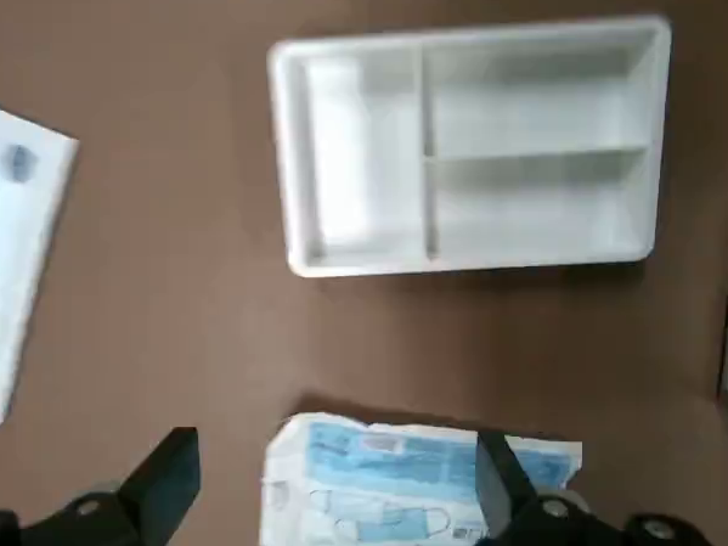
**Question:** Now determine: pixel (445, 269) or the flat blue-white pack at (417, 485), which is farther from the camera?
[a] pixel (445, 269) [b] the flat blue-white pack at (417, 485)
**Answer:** [b]

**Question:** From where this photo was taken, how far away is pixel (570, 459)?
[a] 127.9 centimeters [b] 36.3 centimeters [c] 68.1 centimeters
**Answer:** [b]

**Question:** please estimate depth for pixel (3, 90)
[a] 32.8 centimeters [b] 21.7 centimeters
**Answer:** [a]

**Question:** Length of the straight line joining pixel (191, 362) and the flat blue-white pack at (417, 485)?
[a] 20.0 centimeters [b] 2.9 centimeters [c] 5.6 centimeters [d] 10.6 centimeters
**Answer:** [a]

